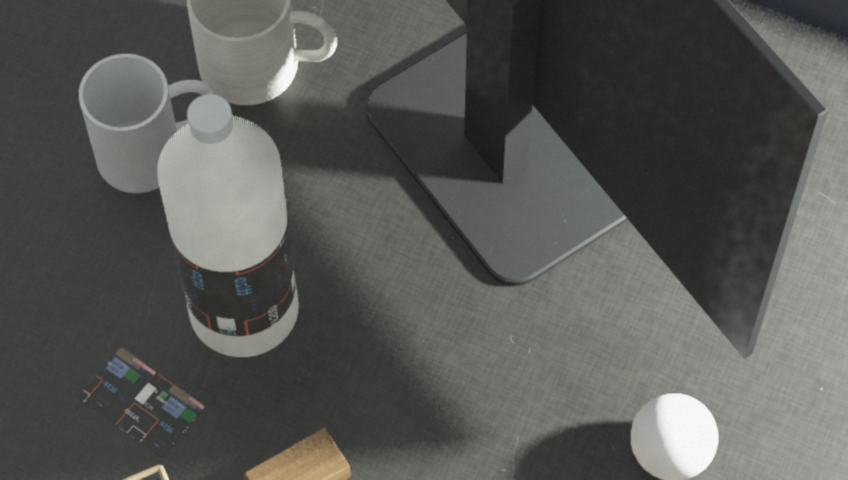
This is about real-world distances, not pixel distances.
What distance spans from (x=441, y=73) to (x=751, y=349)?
0.395 m

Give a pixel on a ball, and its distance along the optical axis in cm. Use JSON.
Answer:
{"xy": [674, 437], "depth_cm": 168.9}

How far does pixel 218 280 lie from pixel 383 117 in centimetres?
27.5

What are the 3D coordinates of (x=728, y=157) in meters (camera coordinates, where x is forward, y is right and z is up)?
(1.493, 0.202, 0.055)

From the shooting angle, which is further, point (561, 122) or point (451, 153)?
point (451, 153)

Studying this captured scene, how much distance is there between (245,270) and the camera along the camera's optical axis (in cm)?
165.5

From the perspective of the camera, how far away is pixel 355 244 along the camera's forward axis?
183.5 cm

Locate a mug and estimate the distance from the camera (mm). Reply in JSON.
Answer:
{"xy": [127, 104], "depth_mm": 1859}

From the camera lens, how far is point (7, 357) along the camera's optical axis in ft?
5.875

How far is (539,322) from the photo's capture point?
5.914ft

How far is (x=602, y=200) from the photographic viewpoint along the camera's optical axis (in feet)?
6.039

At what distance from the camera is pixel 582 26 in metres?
1.589

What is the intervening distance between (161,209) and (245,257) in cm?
23.2

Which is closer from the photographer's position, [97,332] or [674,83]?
[674,83]

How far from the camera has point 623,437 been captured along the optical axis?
1.758m

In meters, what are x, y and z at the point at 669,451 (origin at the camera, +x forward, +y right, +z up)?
(1.691, 0.184, -0.159)

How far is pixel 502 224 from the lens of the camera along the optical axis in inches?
72.10

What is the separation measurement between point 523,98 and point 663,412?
0.265m
